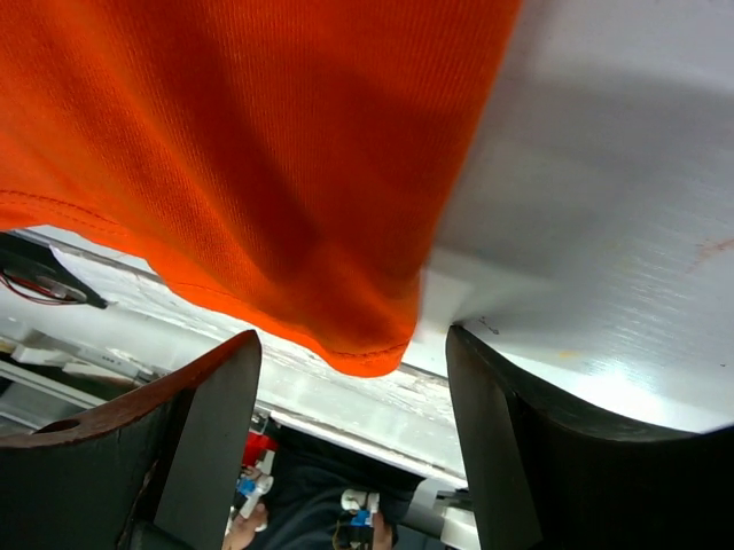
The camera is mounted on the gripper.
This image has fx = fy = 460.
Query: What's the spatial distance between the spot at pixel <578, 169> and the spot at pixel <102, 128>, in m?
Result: 0.092 meters.
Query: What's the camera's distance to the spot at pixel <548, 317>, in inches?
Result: 4.9 inches.
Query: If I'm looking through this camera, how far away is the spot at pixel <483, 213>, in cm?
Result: 9.6 centimeters.
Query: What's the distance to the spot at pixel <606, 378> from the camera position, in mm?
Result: 147 millimeters.
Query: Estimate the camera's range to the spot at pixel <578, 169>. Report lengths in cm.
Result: 7.8 centimeters.
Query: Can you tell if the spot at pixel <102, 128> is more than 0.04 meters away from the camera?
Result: Yes.
